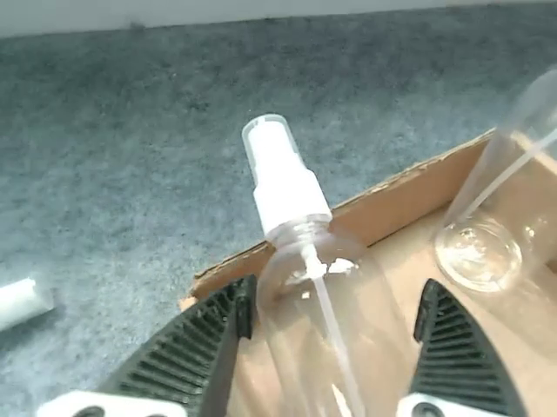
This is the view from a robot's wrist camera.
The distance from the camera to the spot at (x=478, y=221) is 18.4 centimeters.
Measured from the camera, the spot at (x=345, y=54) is 26.4 centimeters away.
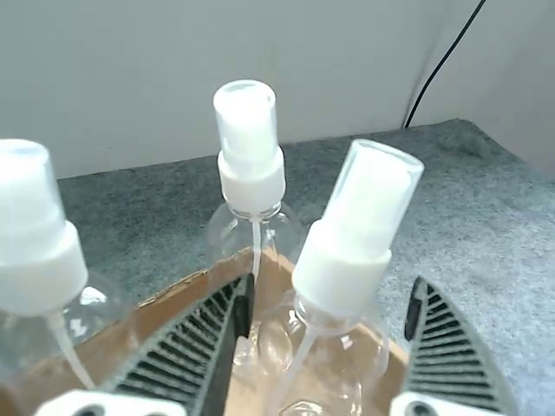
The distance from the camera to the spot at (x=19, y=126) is 30.0 centimeters.
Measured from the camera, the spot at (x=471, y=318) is 23.9 centimeters away.
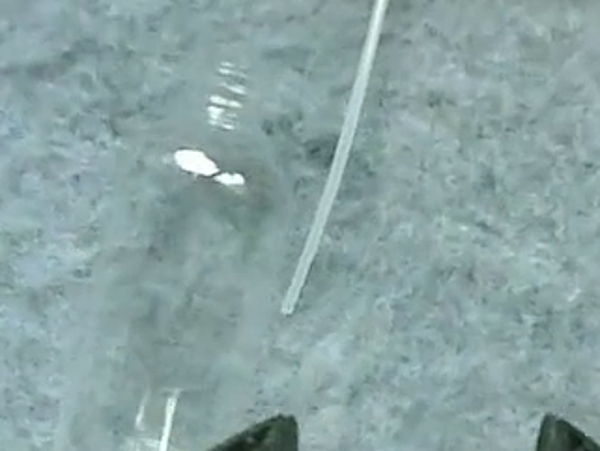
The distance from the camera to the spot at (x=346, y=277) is 21.7 centimeters.
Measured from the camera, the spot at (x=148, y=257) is 22.7 centimeters away.
